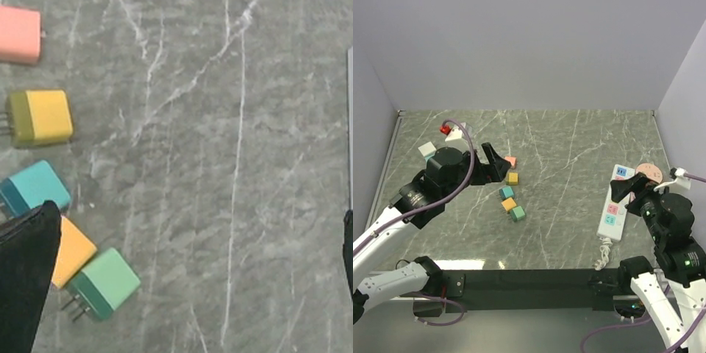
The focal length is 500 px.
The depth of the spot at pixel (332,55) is 24 inches.
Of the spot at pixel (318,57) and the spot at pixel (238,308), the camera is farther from the spot at pixel (318,57).
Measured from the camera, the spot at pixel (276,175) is 21 inches away.
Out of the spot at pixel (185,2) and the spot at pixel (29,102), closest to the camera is the spot at pixel (29,102).
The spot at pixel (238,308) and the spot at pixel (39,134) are 9 inches apart.
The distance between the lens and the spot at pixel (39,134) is 16 inches.
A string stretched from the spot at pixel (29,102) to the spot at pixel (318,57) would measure 14 inches.
